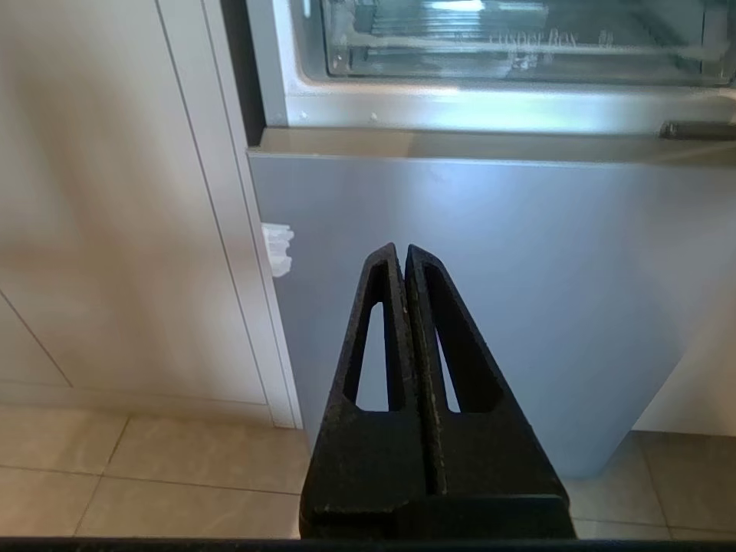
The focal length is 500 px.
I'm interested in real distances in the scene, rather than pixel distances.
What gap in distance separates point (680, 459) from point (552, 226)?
2.842 ft

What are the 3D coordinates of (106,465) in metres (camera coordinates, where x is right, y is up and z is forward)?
(-0.596, -0.433, 1.128)

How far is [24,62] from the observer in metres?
0.596

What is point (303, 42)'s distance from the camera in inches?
22.11

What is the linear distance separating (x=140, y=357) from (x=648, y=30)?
3.317 ft

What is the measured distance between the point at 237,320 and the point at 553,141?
61.1 centimetres

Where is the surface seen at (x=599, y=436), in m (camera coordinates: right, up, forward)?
(0.443, -0.308, 0.964)

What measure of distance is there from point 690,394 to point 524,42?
79.4cm

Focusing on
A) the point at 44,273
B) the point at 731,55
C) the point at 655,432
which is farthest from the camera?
the point at 655,432

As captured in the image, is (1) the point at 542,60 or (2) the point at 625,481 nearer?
(1) the point at 542,60

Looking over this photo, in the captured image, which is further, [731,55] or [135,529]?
[135,529]

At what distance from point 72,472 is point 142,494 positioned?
17.9 centimetres

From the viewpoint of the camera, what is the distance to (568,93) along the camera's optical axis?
1.900 feet

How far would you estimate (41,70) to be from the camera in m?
0.601

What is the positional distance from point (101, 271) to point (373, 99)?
0.562 meters

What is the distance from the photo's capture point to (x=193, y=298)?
88.2cm

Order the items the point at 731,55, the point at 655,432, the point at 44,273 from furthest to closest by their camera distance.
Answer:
the point at 655,432 → the point at 44,273 → the point at 731,55

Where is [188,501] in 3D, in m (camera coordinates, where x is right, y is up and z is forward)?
(-0.388, -0.488, 1.073)

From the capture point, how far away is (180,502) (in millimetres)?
1073

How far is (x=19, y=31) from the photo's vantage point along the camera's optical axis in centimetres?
57.1

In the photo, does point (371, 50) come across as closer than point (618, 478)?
Yes

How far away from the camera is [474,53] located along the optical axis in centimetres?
59.2

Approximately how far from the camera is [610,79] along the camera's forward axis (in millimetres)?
587
